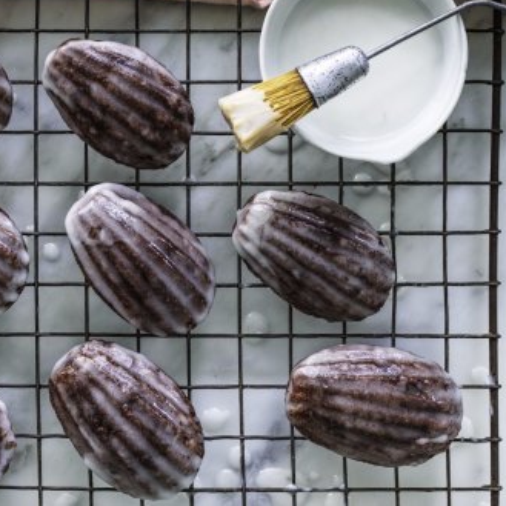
### hmm, the shell-shaped cake at column 374, row 403 or the brush bristle at column 266, row 109, which one is actually larger
Format: JSON
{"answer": "shell-shaped cake"}

### I need the width of the brush metal ferrule at column 334, row 73. Use millimetres. Format: JSON
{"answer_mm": 16}

### Give the true size of the brush metal ferrule at column 334, row 73 along its longest axis. Use millimetres. Format: JSON
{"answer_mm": 27}

### How wide do my fingers need to spread to hold the brush bristle at column 266, row 109, in millimetres? Format: JSON
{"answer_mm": 22}

